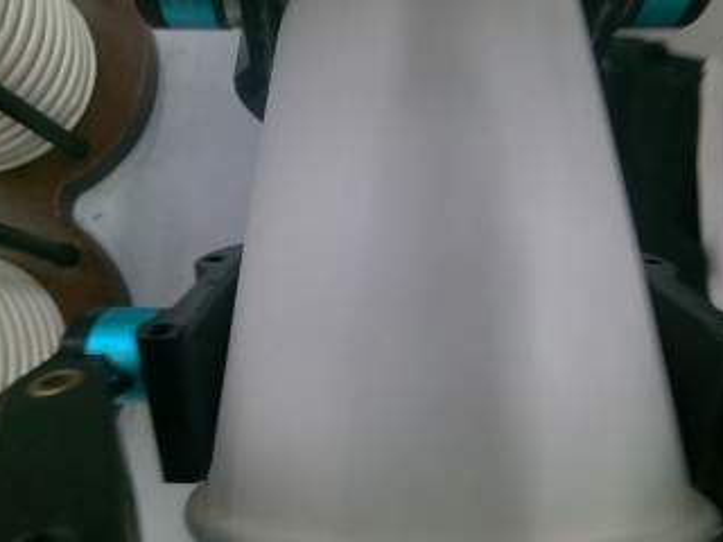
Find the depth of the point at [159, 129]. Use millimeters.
188 mm
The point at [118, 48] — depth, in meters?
0.179 m
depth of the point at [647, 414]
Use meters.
0.063 m
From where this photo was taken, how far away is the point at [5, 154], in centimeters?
16.2 cm
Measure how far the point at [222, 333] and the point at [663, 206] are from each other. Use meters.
0.300 m
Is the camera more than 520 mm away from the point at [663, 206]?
No
